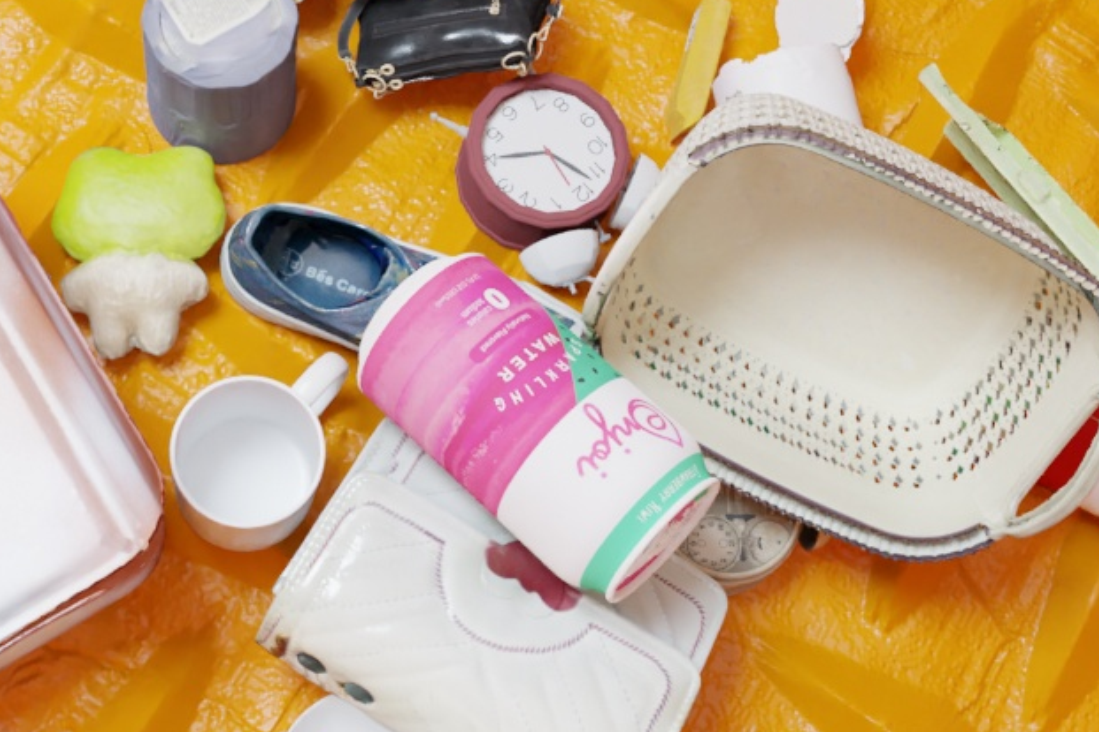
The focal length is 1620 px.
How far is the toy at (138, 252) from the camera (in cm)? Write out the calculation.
Endpoints: (117, 148), (117, 359)
Actual span ≈ 11.2 cm
Span in pixels = 359 - 148 = 211 px
Distance from the camera = focal length * actual span / span in pixels = 1620 * 11.2 / 211 = 86.0 cm
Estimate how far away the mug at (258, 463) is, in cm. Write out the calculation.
Endpoints: (251, 375), (251, 552)
Actual span ≈ 8.9 cm
Span in pixels = 552 - 375 = 177 px
Distance from the camera = focal length * actual span / span in pixels = 1620 * 8.9 / 177 = 81.5 cm
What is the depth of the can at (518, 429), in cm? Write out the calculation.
Endpoints: (393, 288), (674, 554)
Actual span ≈ 18.0 cm
Span in pixels = sqrt((674 - 393)^2 + (554 - 288)^2) = 387 px
Distance from the camera = focal length * actual span / span in pixels = 1620 * 18.0 / 387 = 75.3 cm
